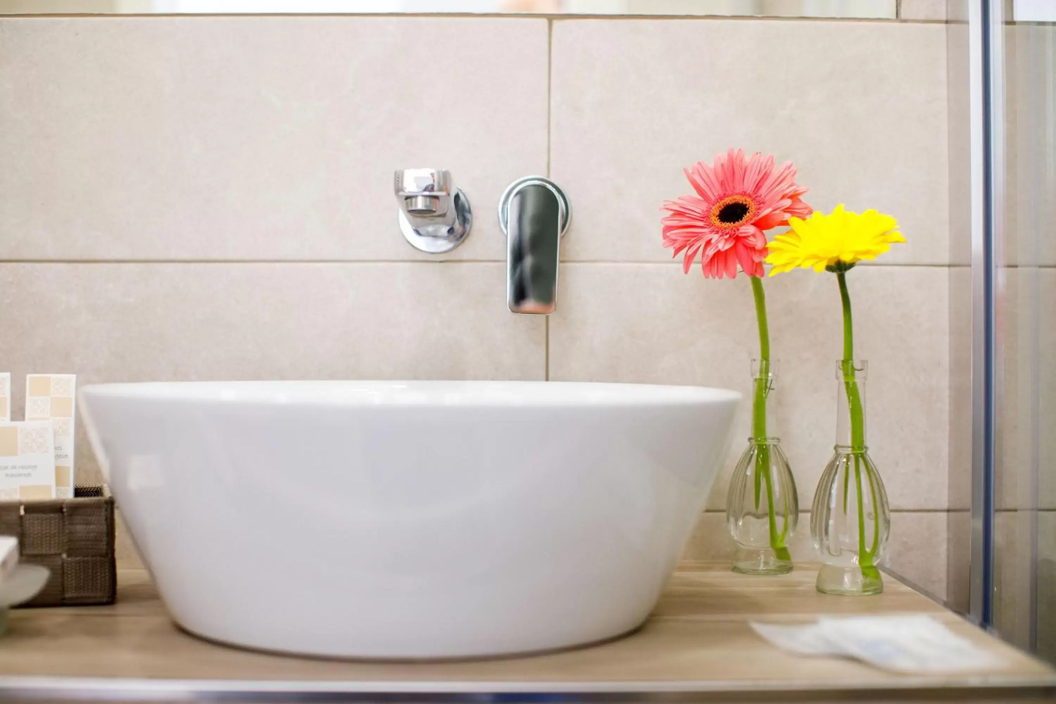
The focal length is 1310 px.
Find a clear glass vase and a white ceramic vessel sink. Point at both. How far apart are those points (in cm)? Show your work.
Clear glass vase: at (850, 500), depth: about 97.2 cm
White ceramic vessel sink: at (409, 508), depth: about 74.6 cm
Difference across the image: about 30.9 cm
Depth difference = 97.2 - 74.6 = 22.6 cm
Straight-line distance = sqrt(difference across the image^2 + depth difference^2) = sqrt(30.9^2 + 22.6^2) = 38.3 cm
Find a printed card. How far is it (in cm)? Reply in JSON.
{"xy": [62, 418], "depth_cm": 97.0}
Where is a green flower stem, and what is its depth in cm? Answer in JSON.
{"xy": [855, 429], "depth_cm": 96.7}
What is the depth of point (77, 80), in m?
1.110
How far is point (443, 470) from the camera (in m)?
0.742
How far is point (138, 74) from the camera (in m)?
1.111
